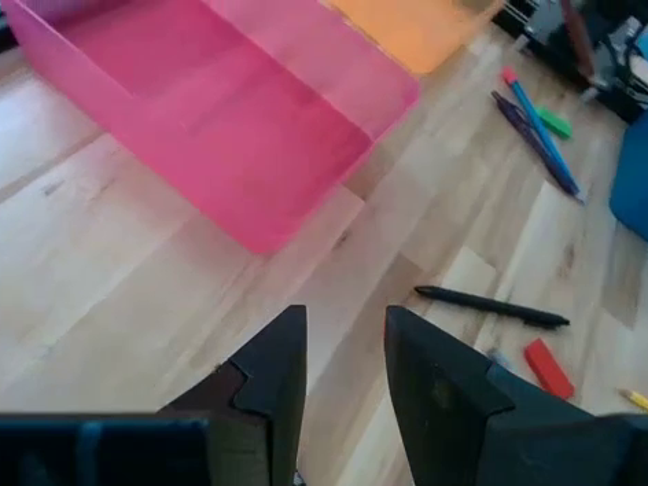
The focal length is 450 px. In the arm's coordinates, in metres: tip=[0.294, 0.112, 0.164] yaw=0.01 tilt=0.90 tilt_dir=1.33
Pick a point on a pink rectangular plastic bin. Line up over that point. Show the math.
Pink rectangular plastic bin: at (246, 94)
Where the gripper would land: (237, 427)
Offset right in the picture ≈ -0.016 m (as if seen from straight overhead; perspective puts the point's pixel right of the landing spot)
Offset up in the picture ≈ 0.259 m
Picture right, in the arm's axes = (cos(yaw), sin(yaw)) = (cos(0.01), sin(0.01)) = (1.000, 0.010)
Picture up, in the arm's axes = (-sin(yaw), cos(yaw)) = (-0.010, 1.000)
Move = offset right × picture right + offset up × picture up = -0.016 × (1.000, 0.010) + 0.259 × (-0.010, 1.000) = (-0.019, 0.259) m
Target = tip + move = (0.294, 0.112) + (-0.019, 0.259) = (0.275, 0.371) m
Distance to move = √((-0.019)² + 0.259²) = 0.260 m
Lined up before the move (within 0.02 m)? 0.260 ≥ 0.02, so no
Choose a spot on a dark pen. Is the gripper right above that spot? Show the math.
Dark pen: at (536, 317)
Where the gripper would land: (237, 427)
Offset right in the picture ≈ 0.234 m
Offset up in the picture ≈ 0.093 m
Picture right, in the arm's axes = (cos(yaw), sin(yaw)) = (cos(0.01), sin(0.01)) = (1.000, 0.010)
Picture up, in the arm's axes = (-sin(yaw), cos(yaw)) = (-0.010, 1.000)
Move = offset right × picture right + offset up × picture up = 0.234 × (1.000, 0.010) + 0.093 × (-0.010, 1.000) = (0.233, 0.095) m
Target = tip + move = (0.294, 0.112) + (0.233, 0.095) = (0.527, 0.207) m
Distance to move = √(0.233² + 0.095²) = 0.252 m
Lined up (within 0.02 m)? 0.252 ≥ 0.02, so no
